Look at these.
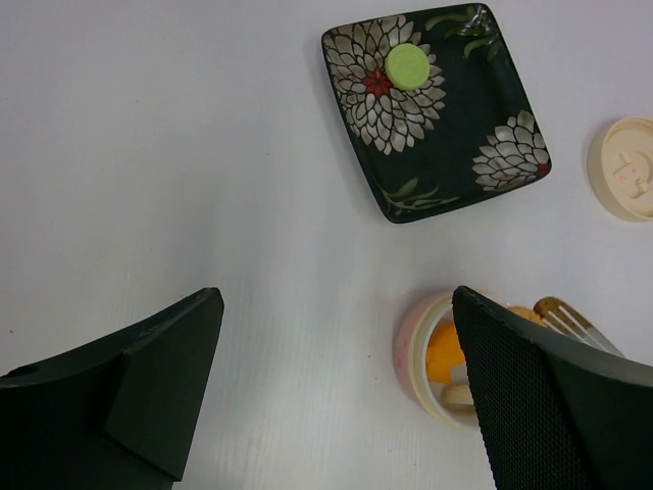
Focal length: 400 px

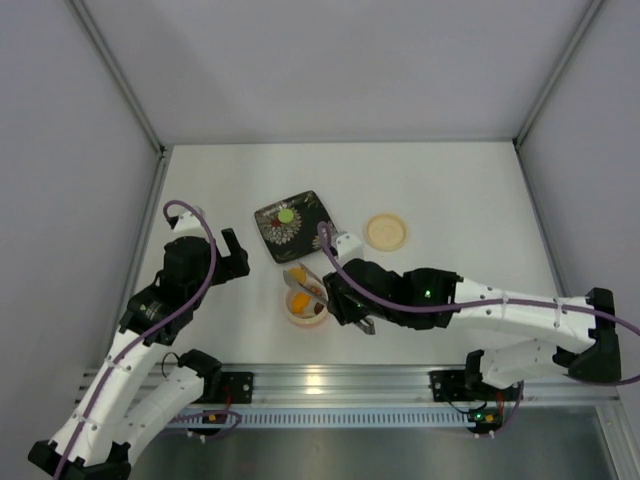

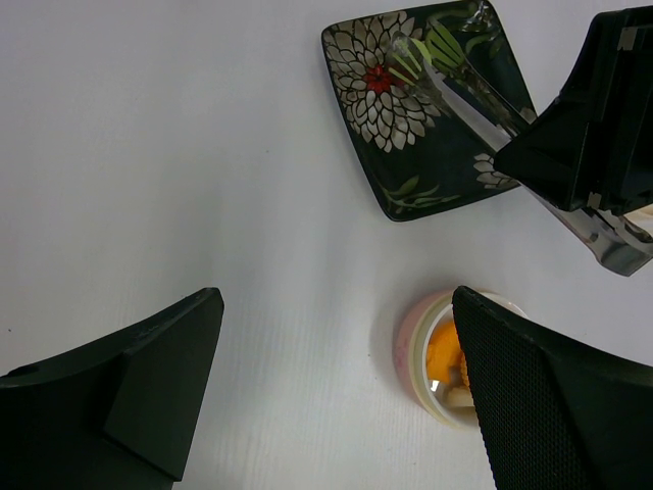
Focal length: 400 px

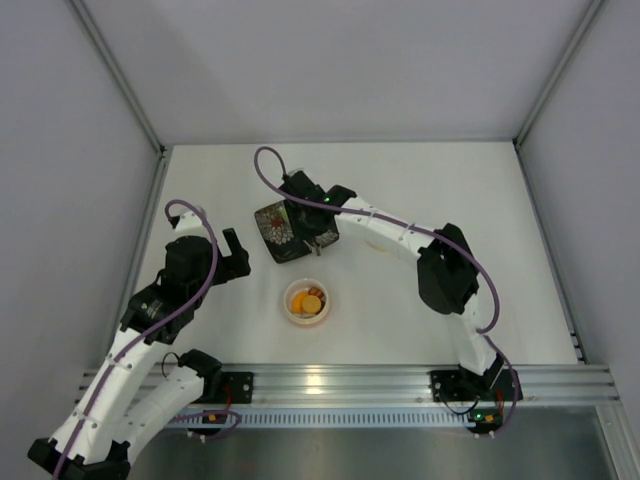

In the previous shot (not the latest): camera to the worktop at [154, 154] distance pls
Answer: 33.5 cm
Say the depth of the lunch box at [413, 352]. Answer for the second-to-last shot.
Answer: 32.8 cm
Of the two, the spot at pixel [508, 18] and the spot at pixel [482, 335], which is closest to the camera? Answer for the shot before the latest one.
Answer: the spot at pixel [482, 335]
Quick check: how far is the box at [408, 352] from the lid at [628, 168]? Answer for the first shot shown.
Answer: 33.2 cm
